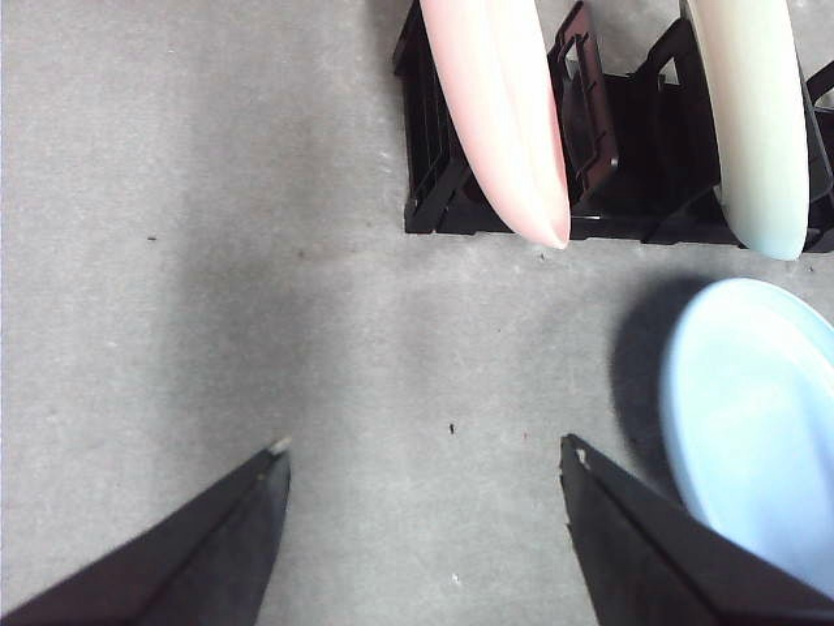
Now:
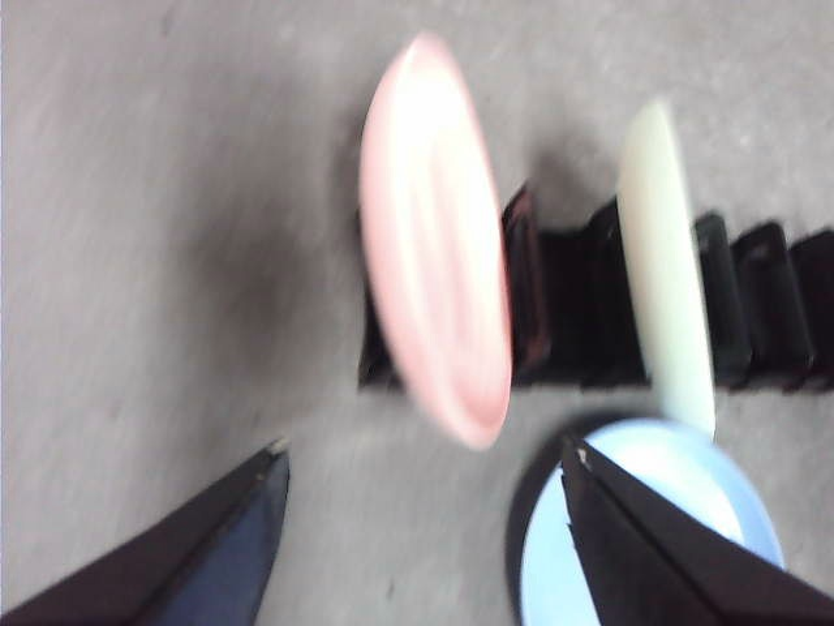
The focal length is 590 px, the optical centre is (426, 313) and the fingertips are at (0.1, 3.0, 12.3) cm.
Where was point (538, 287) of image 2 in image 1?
[600, 104]
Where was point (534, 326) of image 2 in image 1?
[597, 146]
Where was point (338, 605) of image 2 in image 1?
[396, 442]
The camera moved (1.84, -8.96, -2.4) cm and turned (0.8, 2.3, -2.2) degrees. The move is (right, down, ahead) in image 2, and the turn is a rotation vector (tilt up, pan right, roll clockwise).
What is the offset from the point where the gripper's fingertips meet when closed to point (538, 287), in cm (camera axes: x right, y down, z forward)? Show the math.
In image 1: (600, 104)
Lens distortion: small
Without the rotation = (600, 104) rotated by (-0.8, -2.3, 2.2) degrees = (581, 122)
Shift in y = 122 - 287 = -165 px
Pixels from centre = 122 - 313 = -191 px
Depth = (focal length * move down - pixels from centre * move ahead) / shift = (590 * (-8.96) - (-191) * (-2.4)) / (-165) = (-5286.4 - 458.4) / (-165) = -5744.8 / (-165) = 34.8 cm
Right of the camera = (x - centre x) * depth / focal length = (538 - 426) * 34.8 / 590 = 6.6 cm
Down from the camera = (y - centre y) * depth / focal length = (287 - 313) * 34.8 / 590 = -1.5 cm
From the fingertips = (right, down, depth) - fingertips = (6.6, -1.5, 34.8) - (0.1, 3.0, 12.3) = (6.5, -4.5, 22.5) cm
If I closed now, would that point be between the fingertips? no
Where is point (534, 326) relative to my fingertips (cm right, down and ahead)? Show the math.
In image 1: (597, 146)
Lens distortion: small
Without the rotation = (597, 146) rotated by (-0.8, -2.3, 2.2) degrees = (577, 163)
Shift in y = 163 - 326 = -163 px
Pixels from centre = 163 - 313 = -150 px
Depth = (focal length * move down - pixels from centre * move ahead) / shift = (590 * (-8.96) - (-150) * (-2.4)) / (-163) = (-5286.4 - 360) / (-163) = -5646.4 / (-163) = 34.6 cm
Right of the camera = (x - centre x) * depth / focal length = (534 - 426) * 34.6 / 590 = 6.3 cm
Down from the camera = (y - centre y) * depth / focal length = (326 - 313) * 34.6 / 590 = 0.8 cm
From the fingertips = (right, down, depth) - fingertips = (6.3, 0.8, 34.6) - (0.1, 3.0, 12.3) = (6.2, -2.2, 22.3) cm
If I closed now, would that point be between the fingertips? no
